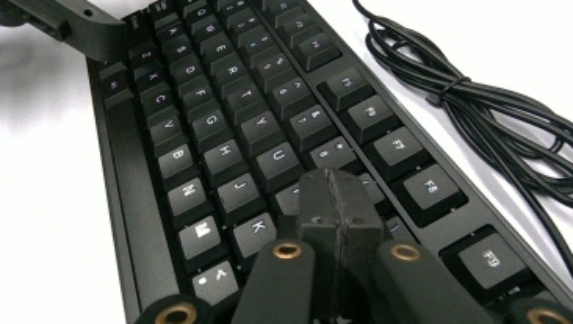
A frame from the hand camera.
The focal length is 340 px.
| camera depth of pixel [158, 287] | 118 millimeters |
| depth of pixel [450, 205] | 111 millimeters |
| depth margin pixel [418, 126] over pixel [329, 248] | 58 millimeters |
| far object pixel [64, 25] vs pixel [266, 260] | Pixel [64, 25] |
